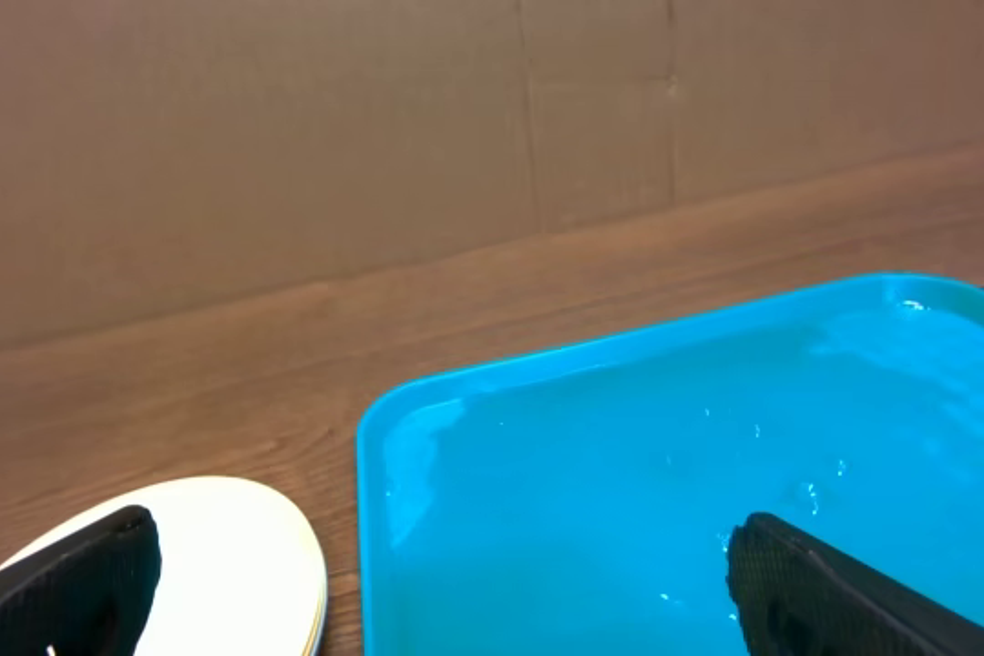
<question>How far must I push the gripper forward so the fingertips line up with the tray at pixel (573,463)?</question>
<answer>I'd say 19.1 centimetres.</answer>
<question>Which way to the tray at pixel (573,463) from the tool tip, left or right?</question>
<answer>Right.</answer>
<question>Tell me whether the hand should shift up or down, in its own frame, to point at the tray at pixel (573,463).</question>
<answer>The gripper should go down.</answer>
